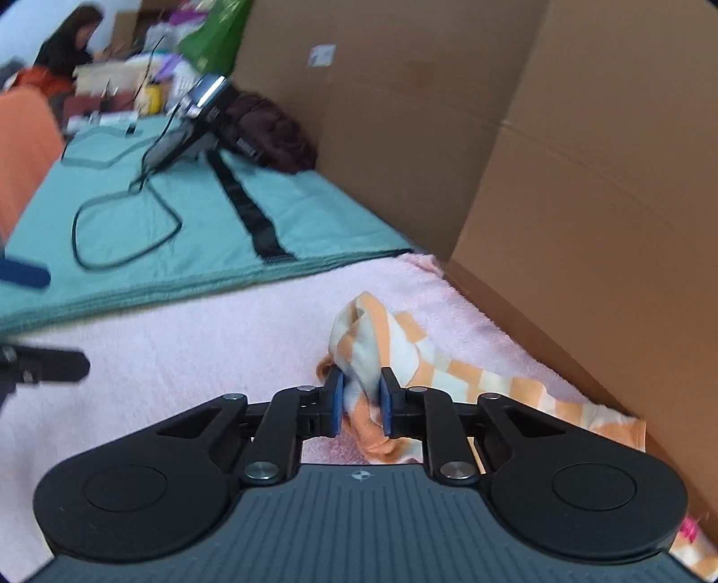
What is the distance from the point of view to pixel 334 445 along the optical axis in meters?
0.168

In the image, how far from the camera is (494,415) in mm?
73

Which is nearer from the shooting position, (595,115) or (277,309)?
(595,115)

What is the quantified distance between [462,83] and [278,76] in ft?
1.493

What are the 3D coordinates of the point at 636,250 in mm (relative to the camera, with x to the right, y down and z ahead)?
(192, -29, 172)

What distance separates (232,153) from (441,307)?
0.439m

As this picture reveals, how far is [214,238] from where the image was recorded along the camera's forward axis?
357 millimetres

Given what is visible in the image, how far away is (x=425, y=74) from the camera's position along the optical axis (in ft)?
1.029

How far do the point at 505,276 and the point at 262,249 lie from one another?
246 mm

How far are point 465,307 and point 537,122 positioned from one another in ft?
0.617

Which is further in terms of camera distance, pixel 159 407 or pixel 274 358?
pixel 274 358

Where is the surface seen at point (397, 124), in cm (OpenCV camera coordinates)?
(4.9, -20.0, 36.5)

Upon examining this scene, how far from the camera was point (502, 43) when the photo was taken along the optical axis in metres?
0.236

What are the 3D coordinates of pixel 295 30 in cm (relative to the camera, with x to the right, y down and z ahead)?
(-11.8, -50.4, 49.7)

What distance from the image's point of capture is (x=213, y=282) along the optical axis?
0.915 ft

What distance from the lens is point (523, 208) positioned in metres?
0.239

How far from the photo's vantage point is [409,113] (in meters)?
0.347

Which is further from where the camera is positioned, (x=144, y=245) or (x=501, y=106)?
(x=144, y=245)

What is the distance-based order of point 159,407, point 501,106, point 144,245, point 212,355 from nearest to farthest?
1. point 159,407
2. point 212,355
3. point 501,106
4. point 144,245

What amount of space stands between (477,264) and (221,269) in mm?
237

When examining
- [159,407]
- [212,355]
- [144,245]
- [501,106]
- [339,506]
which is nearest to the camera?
[339,506]

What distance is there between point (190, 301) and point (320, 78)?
1.369ft

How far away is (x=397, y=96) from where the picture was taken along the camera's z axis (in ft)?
1.161
